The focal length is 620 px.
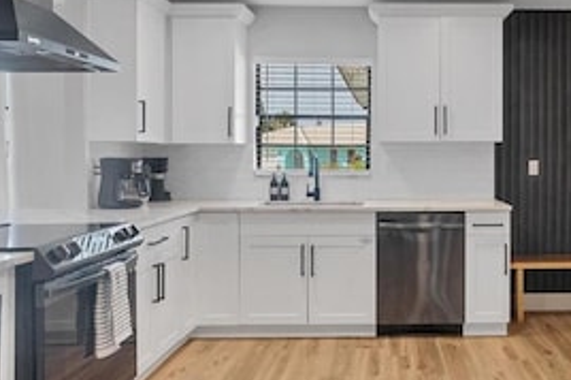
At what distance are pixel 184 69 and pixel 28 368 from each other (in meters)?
2.77

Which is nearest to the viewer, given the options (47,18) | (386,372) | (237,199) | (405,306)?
(47,18)

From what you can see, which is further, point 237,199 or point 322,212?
point 237,199

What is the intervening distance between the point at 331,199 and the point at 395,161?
1.92 feet

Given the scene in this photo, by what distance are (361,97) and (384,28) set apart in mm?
622

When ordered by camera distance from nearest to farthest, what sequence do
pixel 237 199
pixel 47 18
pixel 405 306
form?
pixel 47 18, pixel 405 306, pixel 237 199

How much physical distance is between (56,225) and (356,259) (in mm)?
1937

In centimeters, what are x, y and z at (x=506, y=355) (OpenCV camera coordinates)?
(138, 103, 368)

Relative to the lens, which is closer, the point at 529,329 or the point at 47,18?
the point at 47,18

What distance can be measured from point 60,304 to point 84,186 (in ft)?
6.19

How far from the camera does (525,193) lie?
15.4 ft

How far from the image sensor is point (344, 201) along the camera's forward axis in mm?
4842

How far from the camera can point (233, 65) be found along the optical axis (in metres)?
4.64

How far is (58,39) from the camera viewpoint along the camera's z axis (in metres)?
2.79

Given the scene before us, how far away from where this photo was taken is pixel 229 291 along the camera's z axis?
4.39 metres

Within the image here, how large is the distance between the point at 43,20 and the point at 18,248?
100cm

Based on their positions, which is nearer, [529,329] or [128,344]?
[128,344]

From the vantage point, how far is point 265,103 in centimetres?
503

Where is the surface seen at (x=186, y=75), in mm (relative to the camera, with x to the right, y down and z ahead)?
(-667, -819, 4677)

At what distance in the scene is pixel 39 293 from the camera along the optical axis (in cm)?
237

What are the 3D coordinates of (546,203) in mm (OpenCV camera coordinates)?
(2083, 112, 4657)

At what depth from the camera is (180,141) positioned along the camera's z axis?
469 cm

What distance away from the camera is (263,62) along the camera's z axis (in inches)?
195
